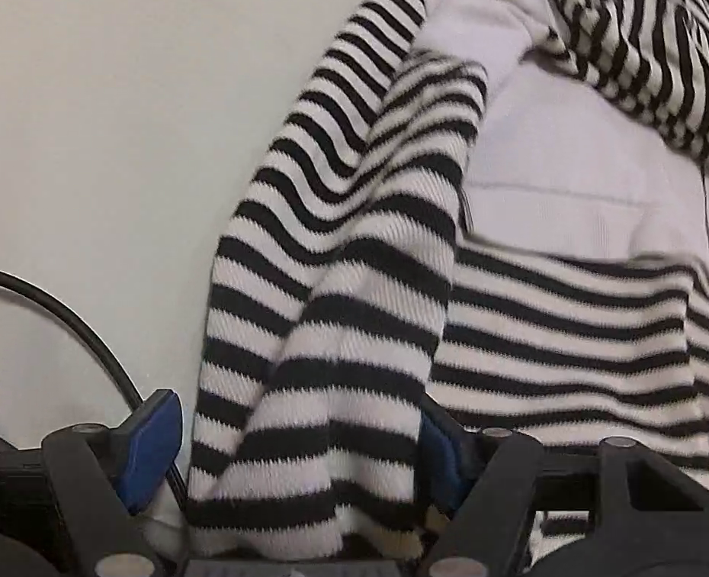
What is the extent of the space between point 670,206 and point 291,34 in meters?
0.216

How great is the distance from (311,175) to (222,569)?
0.550ft

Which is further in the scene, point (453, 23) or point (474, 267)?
point (453, 23)

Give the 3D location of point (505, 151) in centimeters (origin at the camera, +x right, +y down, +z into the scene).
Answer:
(7.1, -6.3, 25.4)

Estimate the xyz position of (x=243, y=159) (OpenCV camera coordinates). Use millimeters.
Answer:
(-43, -50, 215)

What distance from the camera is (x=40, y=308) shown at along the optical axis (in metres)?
0.168

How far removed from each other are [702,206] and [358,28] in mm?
226

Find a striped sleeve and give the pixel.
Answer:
[342, 307]

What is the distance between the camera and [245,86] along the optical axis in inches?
8.97

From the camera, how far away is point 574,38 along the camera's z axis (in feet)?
0.924

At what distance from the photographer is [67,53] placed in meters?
0.205

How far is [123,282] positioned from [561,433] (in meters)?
0.165

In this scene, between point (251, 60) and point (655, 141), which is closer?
point (251, 60)

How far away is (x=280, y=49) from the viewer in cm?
24.2

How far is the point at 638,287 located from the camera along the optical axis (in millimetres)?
238

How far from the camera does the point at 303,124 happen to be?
0.216 metres

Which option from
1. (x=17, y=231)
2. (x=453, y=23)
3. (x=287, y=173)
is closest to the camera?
(x=17, y=231)

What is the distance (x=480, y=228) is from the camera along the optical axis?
23.0 cm
